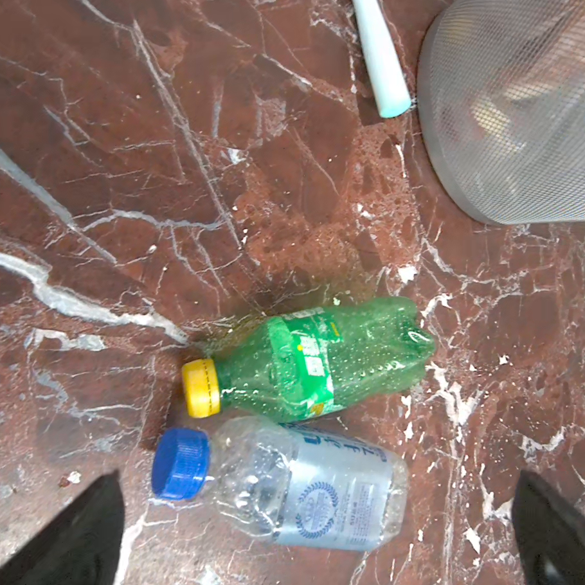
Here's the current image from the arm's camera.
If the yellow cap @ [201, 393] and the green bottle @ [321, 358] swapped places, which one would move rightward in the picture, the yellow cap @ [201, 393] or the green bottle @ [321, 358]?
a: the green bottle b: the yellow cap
b
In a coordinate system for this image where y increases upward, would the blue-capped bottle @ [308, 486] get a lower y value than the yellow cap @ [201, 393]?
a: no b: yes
b
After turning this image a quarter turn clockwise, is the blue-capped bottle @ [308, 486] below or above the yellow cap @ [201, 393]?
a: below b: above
a
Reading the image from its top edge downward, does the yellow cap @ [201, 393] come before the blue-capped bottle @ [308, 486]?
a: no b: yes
b
